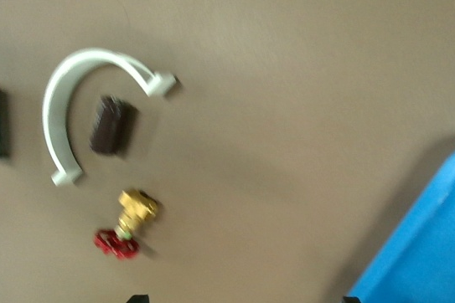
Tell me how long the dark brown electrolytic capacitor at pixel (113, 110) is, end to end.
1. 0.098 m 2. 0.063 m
2
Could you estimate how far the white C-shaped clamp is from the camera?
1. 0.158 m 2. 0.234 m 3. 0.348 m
3
